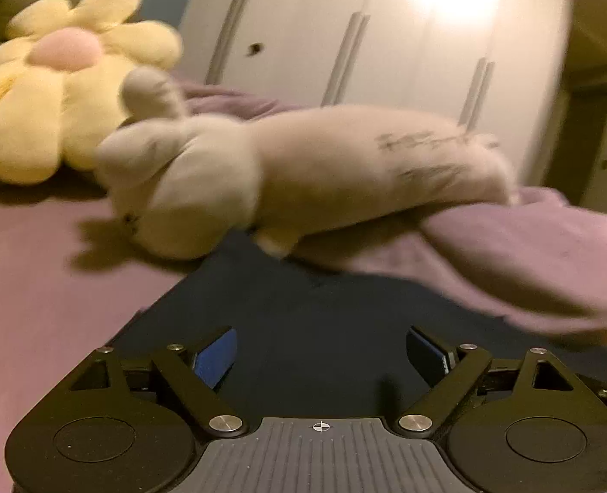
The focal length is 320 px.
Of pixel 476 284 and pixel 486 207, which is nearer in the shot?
pixel 476 284

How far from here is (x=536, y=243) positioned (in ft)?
1.165

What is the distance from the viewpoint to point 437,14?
145.5 centimetres

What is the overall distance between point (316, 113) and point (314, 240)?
0.506 ft

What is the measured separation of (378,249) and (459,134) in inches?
8.45

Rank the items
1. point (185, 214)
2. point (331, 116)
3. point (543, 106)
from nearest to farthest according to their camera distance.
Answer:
point (185, 214) → point (331, 116) → point (543, 106)

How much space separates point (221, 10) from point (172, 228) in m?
2.170

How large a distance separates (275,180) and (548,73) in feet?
7.085

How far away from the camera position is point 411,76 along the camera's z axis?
163.4cm

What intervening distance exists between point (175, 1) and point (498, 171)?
2.293 m

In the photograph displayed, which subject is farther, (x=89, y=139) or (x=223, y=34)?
(x=223, y=34)

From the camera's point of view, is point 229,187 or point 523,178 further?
point 523,178

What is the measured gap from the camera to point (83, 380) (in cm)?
7.3

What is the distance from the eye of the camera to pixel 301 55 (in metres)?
1.729

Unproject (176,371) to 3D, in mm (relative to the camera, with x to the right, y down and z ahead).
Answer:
(-37, 35, 82)

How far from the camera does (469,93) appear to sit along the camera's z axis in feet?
5.176

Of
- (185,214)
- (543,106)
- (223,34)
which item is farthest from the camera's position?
(223,34)

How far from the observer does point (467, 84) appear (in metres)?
1.566

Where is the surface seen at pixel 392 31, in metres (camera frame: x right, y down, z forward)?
(0.514, -1.291, 1.563)

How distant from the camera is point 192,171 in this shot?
29.1cm

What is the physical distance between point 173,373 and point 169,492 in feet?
0.142

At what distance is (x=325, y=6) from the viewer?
1.587 m

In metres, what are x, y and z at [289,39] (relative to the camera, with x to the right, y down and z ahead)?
(-0.103, -1.289, 1.709)
